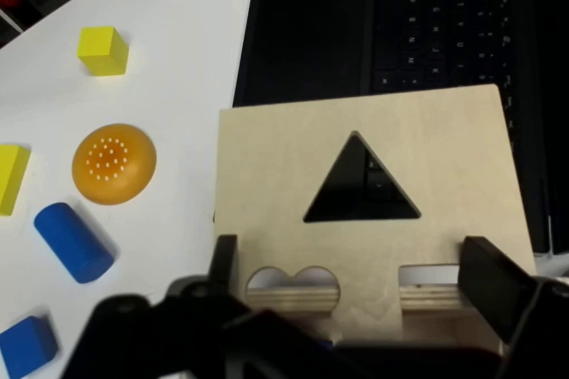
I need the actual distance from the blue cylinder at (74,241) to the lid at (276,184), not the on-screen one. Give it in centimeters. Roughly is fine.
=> approx 19 cm
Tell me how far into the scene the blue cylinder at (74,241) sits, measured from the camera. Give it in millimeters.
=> 303 mm from the camera.
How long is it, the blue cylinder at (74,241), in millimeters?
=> close to 66 mm
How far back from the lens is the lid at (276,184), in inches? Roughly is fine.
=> The depth is 7 in.
